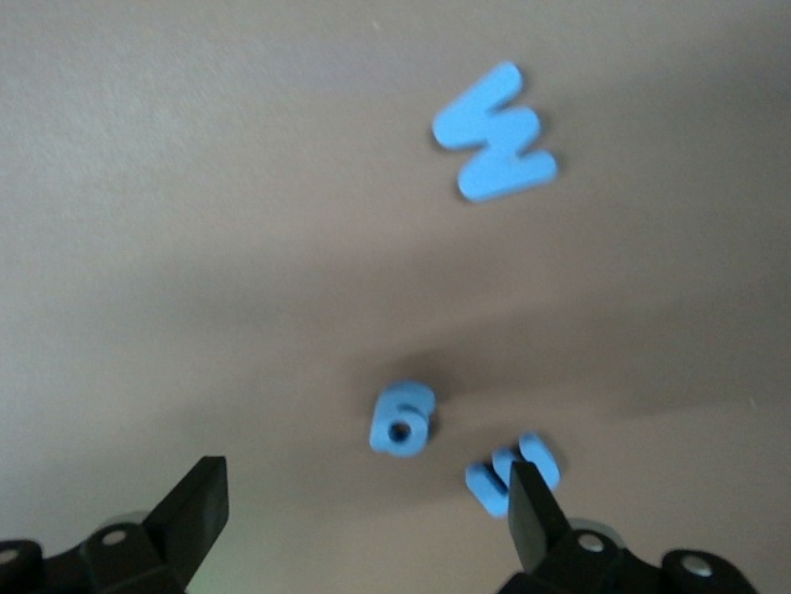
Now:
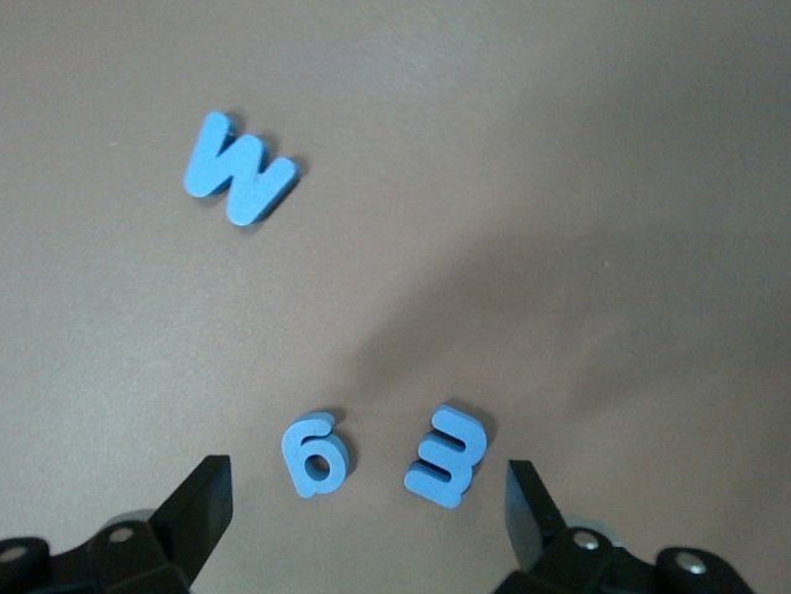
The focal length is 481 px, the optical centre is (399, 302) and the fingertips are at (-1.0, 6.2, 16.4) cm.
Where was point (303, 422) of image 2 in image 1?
[409, 390]
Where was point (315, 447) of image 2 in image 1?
[408, 417]
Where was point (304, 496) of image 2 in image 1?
[373, 448]
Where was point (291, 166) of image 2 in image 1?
[552, 167]
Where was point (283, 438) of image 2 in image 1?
[384, 393]
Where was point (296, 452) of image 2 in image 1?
[388, 410]
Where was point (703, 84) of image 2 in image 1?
out of view
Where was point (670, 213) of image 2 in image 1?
out of view
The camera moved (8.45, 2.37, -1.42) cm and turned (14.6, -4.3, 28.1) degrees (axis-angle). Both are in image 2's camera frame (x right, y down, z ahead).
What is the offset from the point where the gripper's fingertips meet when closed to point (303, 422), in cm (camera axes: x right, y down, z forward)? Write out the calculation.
Match in image 1: (409, 390)
Lens distortion: small
With the camera's turn undone = (409, 390) rotated by (-14.6, 4.3, -28.1) degrees = (522, 496)
Parallax in x = 522 - 303 = 219 px
Pixels from centre = 522 - 399 = 123 px
Depth = (focal length · move right - pixels from centre · move ahead) / parallax = (481 · 8.45 - 123 · (-1.42)) / 219 = (4064.45 - (-174.66)) / 219 = 4239.11 / 219 = 19.4 cm
Right of the camera = (x - centre x) · depth / focal length = (303 - 399) · 19.4 / 481 = -3.9 cm
Down from the camera = (y - centre y) · depth / focal length = (422 - 302) · 19.4 / 481 = 4.8 cm
Offset = (right, down, depth) - fingertips = (-3.9, 4.8, 19.4) - (-1.0, 6.2, 16.4) = (-2.9, -1.4, 3.0) cm
Between the fingers? no
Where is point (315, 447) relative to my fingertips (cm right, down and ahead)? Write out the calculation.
Match in image 1: (408, 417)
Lens distortion: small
With the camera's turn undone = (408, 417) rotated by (-14.6, 4.3, -28.1) degrees = (536, 525)
Parallax in x = 536 - 315 = 221 px
Pixels from centre = 536 - 399 = 137 px
Depth = (focal length · move right - pixels from centre · move ahead) / parallax = (481 · 8.45 - 137 · (-1.42)) / 221 = (4064.45 - (-194.54)) / 221 = 4258.99 / 221 = 19.3 cm
Right of the camera = (x - centre x) · depth / focal length = (315 - 399) · 19.3 / 481 = -3.4 cm
Down from the camera = (y - centre y) · depth / focal length = (447 - 302) · 19.3 / 481 = 5.8 cm
Offset = (right, down, depth) - fingertips = (-3.4, 5.8, 19.3) - (-1.0, 6.2, 16.4) = (-2.4, -0.4, 2.9) cm
Between the fingers? no
